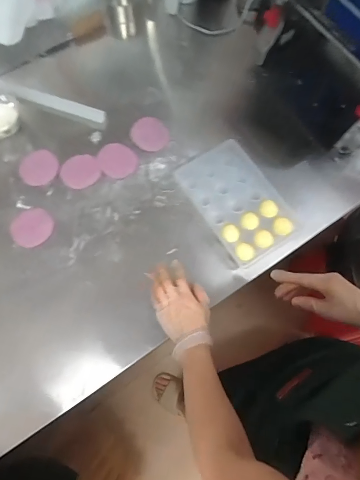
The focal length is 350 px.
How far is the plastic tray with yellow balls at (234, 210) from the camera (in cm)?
70.0
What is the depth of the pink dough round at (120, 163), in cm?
73.6
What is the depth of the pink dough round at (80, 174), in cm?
73.0
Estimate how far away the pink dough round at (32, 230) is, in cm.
69.1
